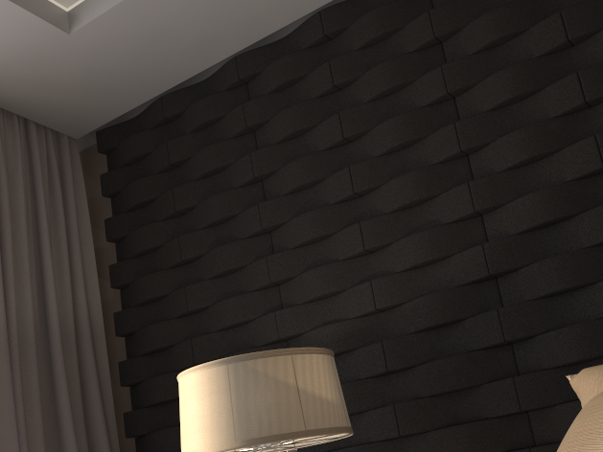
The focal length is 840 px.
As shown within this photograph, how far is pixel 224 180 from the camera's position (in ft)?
10.5

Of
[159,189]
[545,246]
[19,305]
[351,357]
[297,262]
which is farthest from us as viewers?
[159,189]

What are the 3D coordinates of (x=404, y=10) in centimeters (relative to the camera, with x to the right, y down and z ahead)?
(34, -72, 281)

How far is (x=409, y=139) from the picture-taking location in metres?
2.69

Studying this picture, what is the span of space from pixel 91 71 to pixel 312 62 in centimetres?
83

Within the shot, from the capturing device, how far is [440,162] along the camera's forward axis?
2.64 metres

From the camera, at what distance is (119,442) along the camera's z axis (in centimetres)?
339

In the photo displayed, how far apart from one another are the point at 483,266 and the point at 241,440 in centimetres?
90

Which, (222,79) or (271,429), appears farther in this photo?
(222,79)

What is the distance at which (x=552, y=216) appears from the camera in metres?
2.36

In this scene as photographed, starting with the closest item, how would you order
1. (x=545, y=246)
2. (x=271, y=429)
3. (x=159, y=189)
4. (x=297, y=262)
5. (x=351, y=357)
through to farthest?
(x=271, y=429) < (x=545, y=246) < (x=351, y=357) < (x=297, y=262) < (x=159, y=189)

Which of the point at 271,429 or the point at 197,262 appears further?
the point at 197,262

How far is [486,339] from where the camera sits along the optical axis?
2.44 metres

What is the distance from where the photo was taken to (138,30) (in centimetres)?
296

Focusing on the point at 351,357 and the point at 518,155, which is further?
the point at 351,357

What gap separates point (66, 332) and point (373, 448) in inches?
53.0

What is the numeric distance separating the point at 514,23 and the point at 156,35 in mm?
1250

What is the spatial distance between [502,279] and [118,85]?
67.0 inches

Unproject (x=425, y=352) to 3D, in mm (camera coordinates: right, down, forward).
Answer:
(380, 390, 2570)

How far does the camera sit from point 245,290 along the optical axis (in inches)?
120

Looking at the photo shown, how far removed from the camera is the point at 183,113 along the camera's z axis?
3.37m

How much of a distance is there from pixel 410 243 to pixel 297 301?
485 mm

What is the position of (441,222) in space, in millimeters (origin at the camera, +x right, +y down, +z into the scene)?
(435, -10, 2605)
